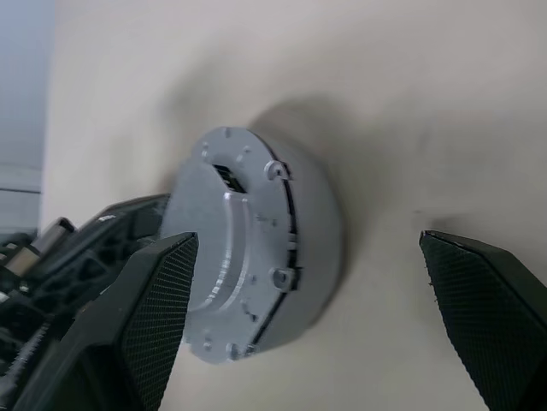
Between point column 108, row 218 and point column 206, row 306, the nearer to the camera turns out to be point column 206, row 306.
In the real scene, point column 218, row 306 and point column 206, row 306 are separated by 4mm, point to point.
Point column 197, row 100 appears at a camera distance of 212mm.
In this image, the depth of point column 265, row 246 is roughly 111mm.
The real-world distance between point column 265, row 246 and point column 174, row 227 is approximately 48mm.
The segment joining point column 263, row 179 and point column 197, row 100 has a length of 121mm.
In camera coordinates, point column 174, row 227 has a depth of 140mm.
From where the picture was taken, point column 263, row 179 is about 116mm away.
